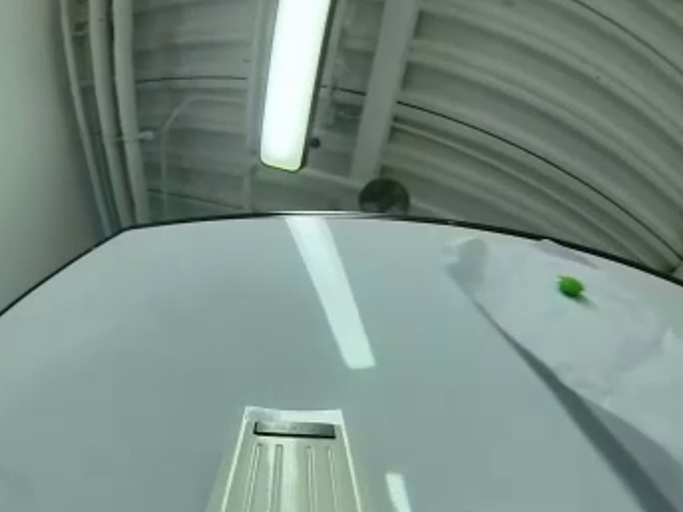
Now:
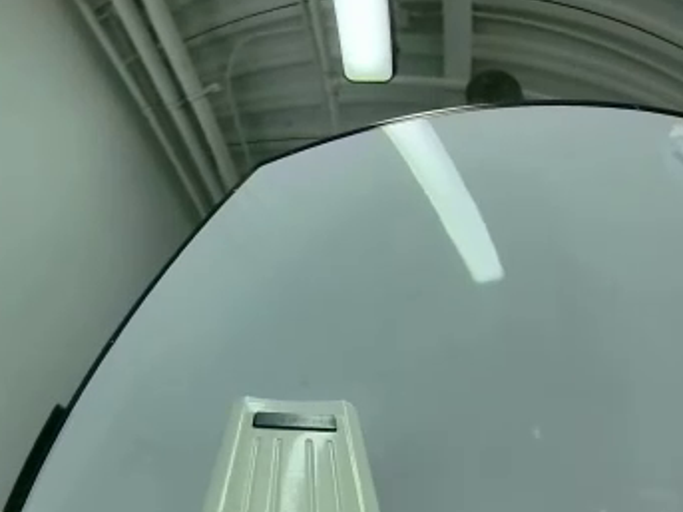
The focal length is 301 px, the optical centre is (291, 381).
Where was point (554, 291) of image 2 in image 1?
[168, 404]
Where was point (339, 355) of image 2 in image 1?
[21, 425]
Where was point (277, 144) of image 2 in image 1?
[196, 202]
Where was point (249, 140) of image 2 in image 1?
[171, 191]
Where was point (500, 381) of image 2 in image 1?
[77, 473]
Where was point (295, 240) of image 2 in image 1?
[75, 313]
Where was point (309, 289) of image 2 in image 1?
[46, 363]
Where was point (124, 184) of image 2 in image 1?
[42, 198]
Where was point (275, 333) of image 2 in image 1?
[8, 396]
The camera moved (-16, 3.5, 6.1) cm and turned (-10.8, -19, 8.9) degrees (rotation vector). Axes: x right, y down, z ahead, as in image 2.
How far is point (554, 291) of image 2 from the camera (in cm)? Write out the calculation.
In image 1: (168, 404)
Lens distortion: too large to triangulate
Depth by eye: about 13.3 cm
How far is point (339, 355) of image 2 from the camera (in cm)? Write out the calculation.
In image 1: (21, 425)
Lens distortion: too large to triangulate
Depth by eye: about 18.5 cm
